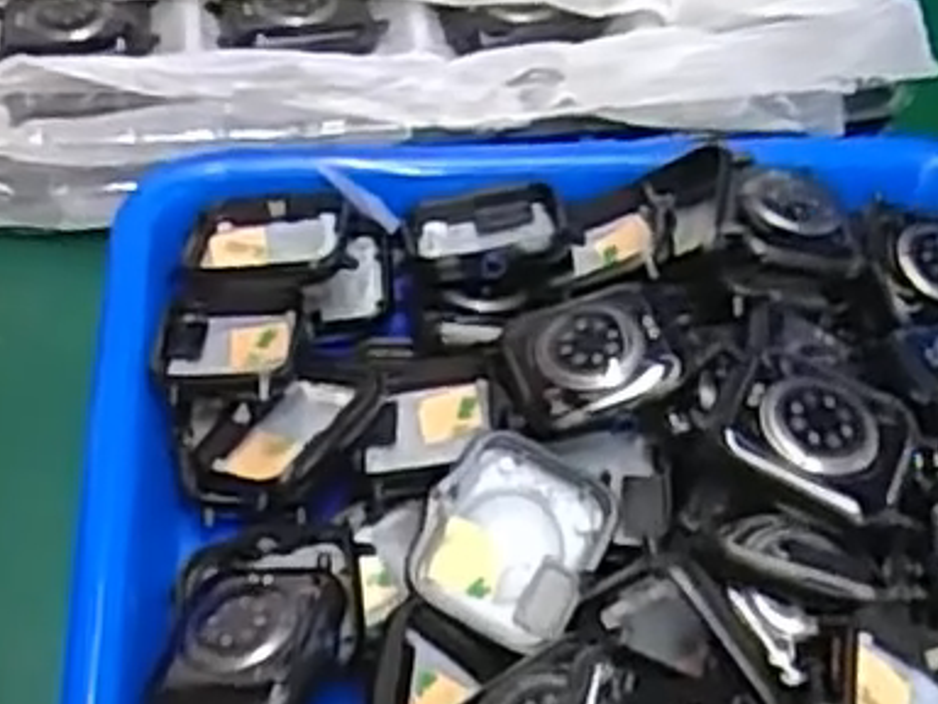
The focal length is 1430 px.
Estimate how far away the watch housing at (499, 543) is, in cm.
31.6
